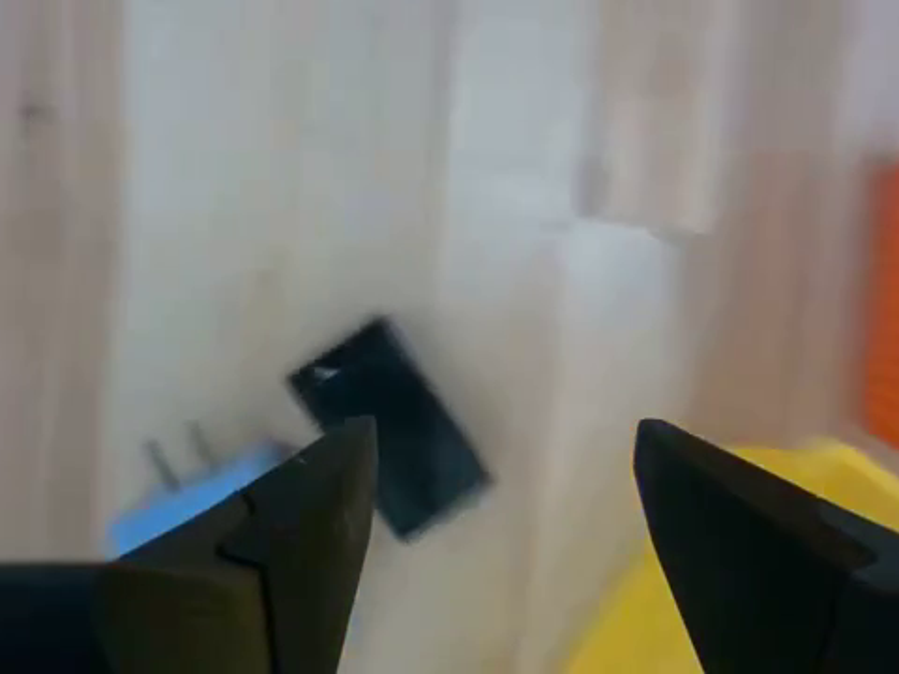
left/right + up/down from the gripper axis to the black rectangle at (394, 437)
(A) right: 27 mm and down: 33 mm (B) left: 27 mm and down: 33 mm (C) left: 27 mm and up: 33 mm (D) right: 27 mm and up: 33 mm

B

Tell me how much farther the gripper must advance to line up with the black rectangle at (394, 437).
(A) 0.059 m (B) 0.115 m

A

